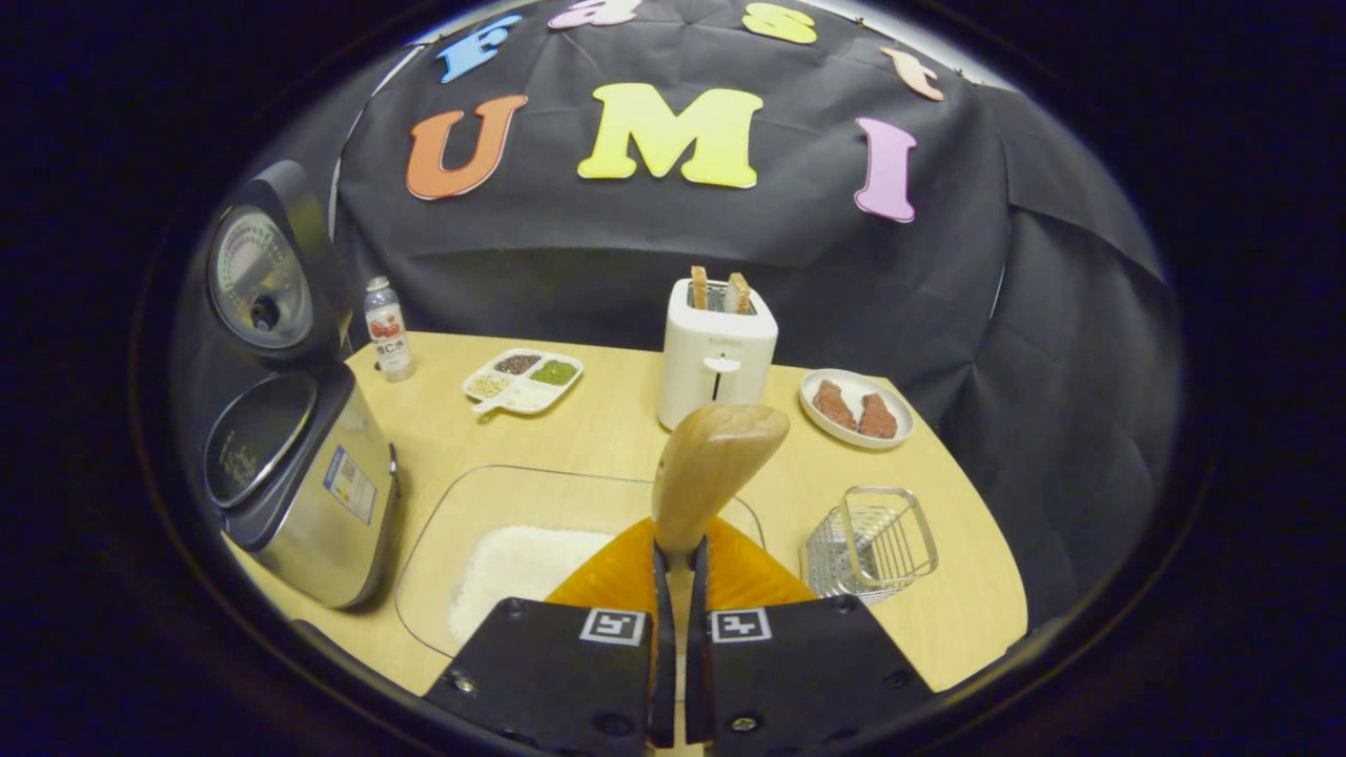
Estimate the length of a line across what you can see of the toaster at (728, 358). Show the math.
True size ≈ 11.7 cm
Endpoints: (663, 351), (770, 364)
Size in the image = √((770 - 663)² + (364 - 351)²) = 108 px
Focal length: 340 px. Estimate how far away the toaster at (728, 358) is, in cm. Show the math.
Depth = focal length × true size / size in the image = 340 × 11.7 / 108 = 36.8 cm
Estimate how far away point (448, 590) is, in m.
0.18
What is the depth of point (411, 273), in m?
0.55
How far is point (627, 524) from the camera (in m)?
0.28
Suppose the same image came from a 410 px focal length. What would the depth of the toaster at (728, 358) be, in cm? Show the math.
Depth = focal length × true size / size in the image = 410 × 11.7 / 108 = 44.4 cm
